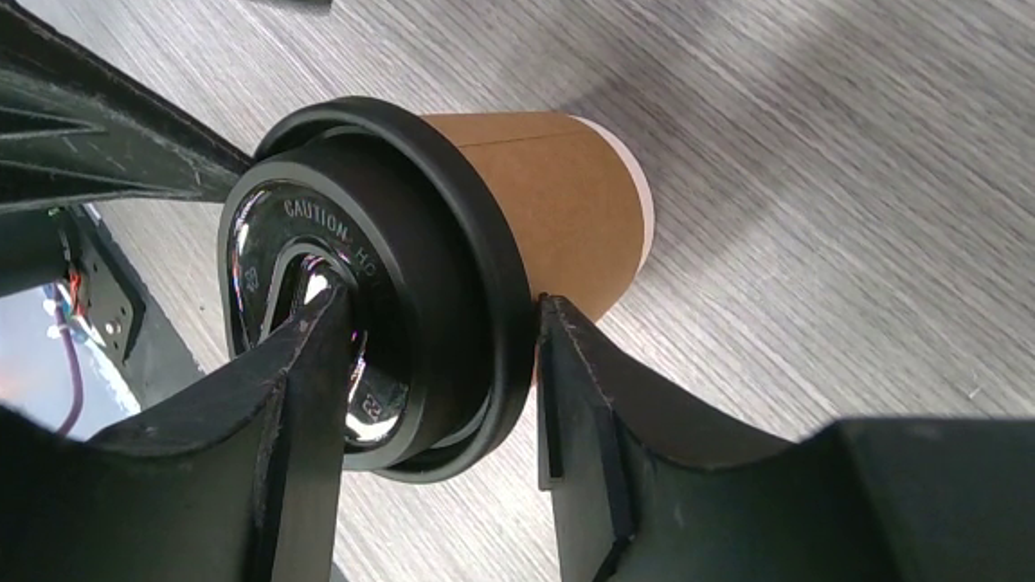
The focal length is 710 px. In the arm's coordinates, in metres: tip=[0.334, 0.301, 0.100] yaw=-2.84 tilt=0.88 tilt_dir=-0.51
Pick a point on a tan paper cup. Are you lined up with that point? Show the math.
Tan paper cup: at (569, 188)
Where the gripper would land if lowered straight down: (448, 309)
Error right in the image ≈ 0.005 m
Error up in the image ≈ 0.020 m
Image right, in the arm's axes = (cos(yaw), sin(yaw)) = (cos(-2.84), sin(-2.84)) = (-0.955, -0.297)
Image up, in the arm's axes = (-sin(yaw), cos(yaw)) = (0.297, -0.955)
Move = error right · image right + error up · image up = 0.005 · (-0.955, -0.297) + 0.020 · (0.297, -0.955) = (0.001, -0.021) m
Target = tip + move = (0.334, 0.301) + (0.001, -0.021) = (0.335, 0.280) m
Length of the move = √(0.001² + (-0.021)²) = 0.021 m
Lined up (within 0.02 m)? 0.021 ≥ 0.02, so no
